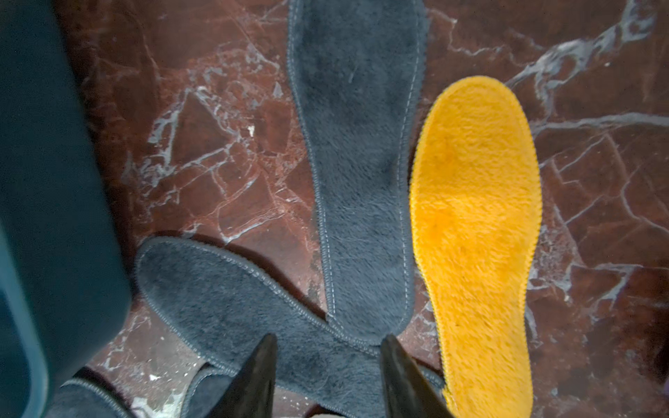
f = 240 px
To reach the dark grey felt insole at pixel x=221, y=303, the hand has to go left.
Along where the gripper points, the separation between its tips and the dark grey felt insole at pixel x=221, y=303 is 6 cm.
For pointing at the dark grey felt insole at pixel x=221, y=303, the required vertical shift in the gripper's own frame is down.
